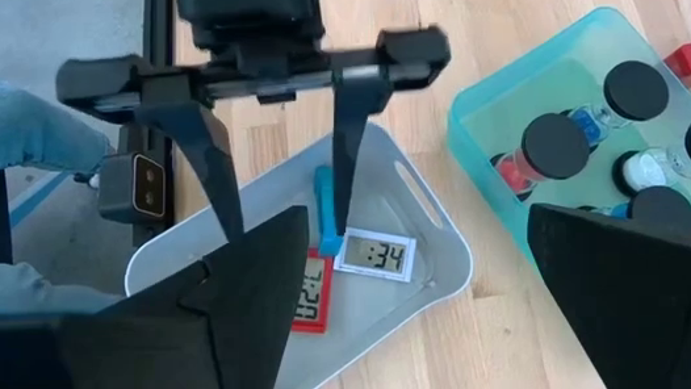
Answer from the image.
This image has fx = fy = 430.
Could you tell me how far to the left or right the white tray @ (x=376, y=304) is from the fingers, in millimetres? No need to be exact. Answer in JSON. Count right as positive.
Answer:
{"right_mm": -18}
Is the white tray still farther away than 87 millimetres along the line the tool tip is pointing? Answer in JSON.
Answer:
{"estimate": true}
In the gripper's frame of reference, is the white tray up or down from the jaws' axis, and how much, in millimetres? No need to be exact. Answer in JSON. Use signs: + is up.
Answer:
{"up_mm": -180}
